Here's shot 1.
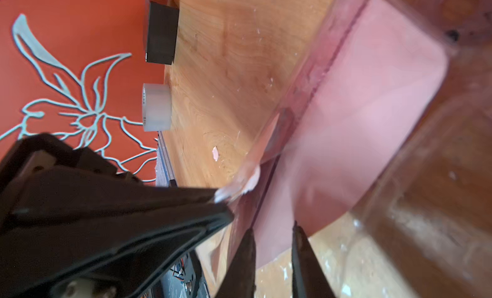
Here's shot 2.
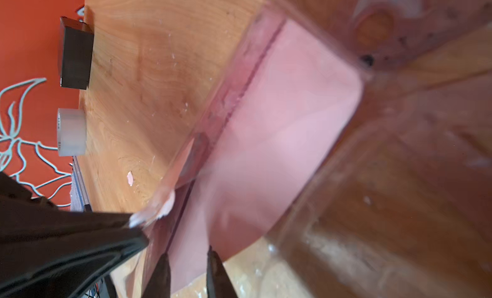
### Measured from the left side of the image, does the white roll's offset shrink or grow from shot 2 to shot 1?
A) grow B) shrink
A)

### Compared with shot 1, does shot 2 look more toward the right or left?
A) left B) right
B)

